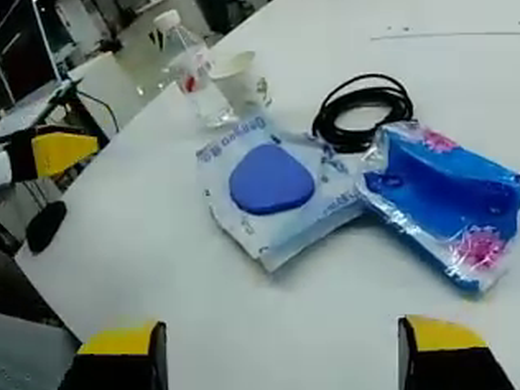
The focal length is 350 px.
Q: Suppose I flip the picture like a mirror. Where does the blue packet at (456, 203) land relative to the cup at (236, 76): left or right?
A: left
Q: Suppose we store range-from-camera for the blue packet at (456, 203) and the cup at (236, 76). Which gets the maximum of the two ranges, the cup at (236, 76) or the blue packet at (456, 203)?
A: the cup
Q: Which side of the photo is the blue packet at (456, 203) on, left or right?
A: right
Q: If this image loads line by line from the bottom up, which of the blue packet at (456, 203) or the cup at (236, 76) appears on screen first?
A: the blue packet
